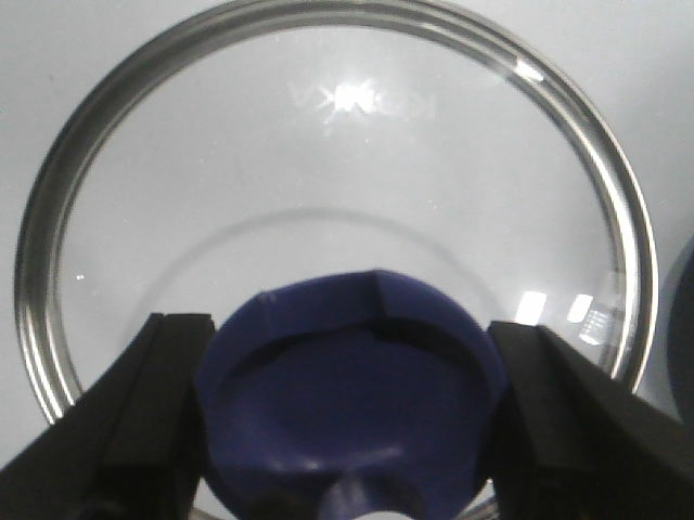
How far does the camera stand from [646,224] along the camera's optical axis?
15.1cm

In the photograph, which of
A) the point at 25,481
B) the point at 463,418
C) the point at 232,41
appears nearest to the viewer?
the point at 25,481

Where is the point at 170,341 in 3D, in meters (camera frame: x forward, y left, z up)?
(0.097, 0.032, -0.019)

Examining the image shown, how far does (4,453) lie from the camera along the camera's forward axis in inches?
8.58

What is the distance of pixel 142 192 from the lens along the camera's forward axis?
0.22 m

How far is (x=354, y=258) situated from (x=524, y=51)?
0.354 ft

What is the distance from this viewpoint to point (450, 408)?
0.09m

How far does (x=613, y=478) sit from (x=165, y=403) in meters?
0.07

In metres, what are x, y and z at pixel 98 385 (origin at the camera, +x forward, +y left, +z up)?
(0.085, 0.040, -0.024)

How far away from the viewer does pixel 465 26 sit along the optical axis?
14.8 cm

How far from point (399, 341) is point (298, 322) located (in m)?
0.02

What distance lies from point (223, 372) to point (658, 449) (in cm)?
6.3

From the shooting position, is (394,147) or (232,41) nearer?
(232,41)

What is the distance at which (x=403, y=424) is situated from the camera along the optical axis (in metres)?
0.09

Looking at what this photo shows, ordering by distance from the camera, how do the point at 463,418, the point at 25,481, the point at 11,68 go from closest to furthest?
the point at 25,481, the point at 463,418, the point at 11,68

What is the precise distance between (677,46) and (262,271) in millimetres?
200

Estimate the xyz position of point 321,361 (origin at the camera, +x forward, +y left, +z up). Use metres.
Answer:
(0.088, 0.004, -0.021)

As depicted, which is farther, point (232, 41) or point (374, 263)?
point (374, 263)

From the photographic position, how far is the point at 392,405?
0.09 metres

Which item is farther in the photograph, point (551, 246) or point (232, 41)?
point (551, 246)

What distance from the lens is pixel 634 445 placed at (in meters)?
0.07

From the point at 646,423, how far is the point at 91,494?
7.7 cm

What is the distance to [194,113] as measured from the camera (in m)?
0.22
